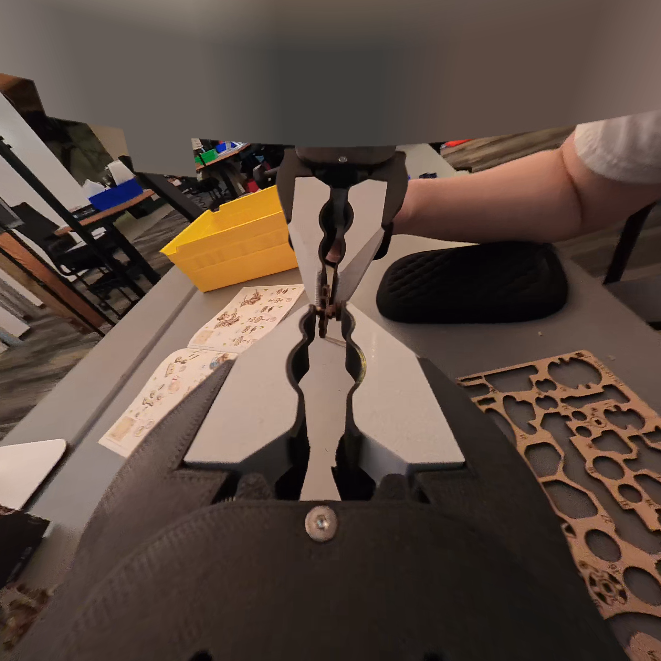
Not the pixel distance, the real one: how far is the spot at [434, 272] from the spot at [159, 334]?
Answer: ~454 mm.
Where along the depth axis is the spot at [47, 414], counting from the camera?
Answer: ~405 mm.
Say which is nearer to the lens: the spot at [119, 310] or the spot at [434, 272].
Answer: The spot at [434, 272].
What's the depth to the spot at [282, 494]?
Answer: ~211 mm.
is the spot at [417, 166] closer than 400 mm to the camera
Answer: No.
